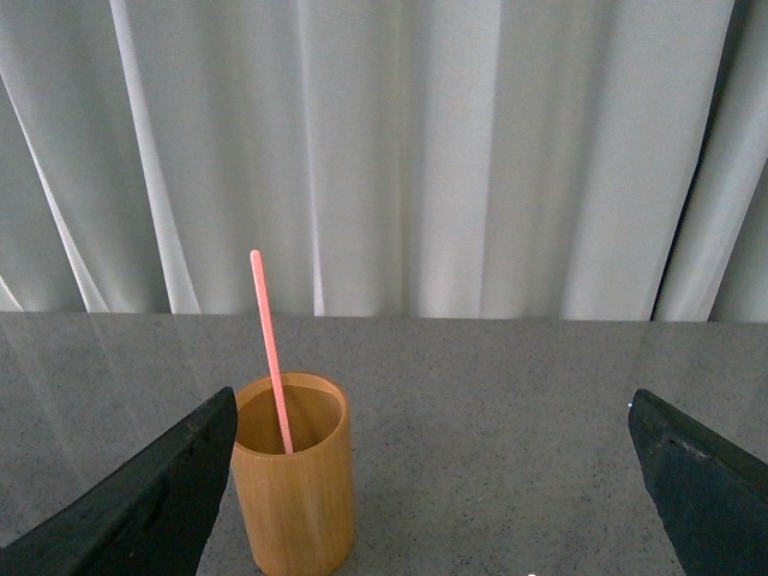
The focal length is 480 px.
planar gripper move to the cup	Left 2.4 inches, down 7.3 inches.
